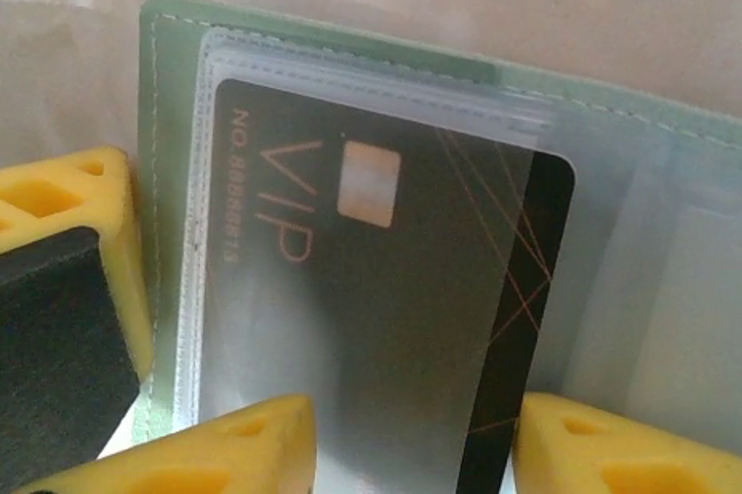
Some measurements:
Query: Does the robot need to move its hand up or down, as its camera sees things, to point at the card holder located at 734,307?
Result: up
Query: Need the vertical delta between the gripper's pointing axis and the black VIP card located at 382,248 in end-effector coordinates. Use millimetres.
Result: 24 up
Query: What direction, left or right, puts the gripper in line with the card holder located at 734,307?
Result: right
Query: Where along the depth axis is the black VIP card, counting from the camera? Use millimetres. Digits only.
Result: 93
Query: Estimate the left/right move needed to align the gripper with the black VIP card. Use millimetres.
Result: 5 left
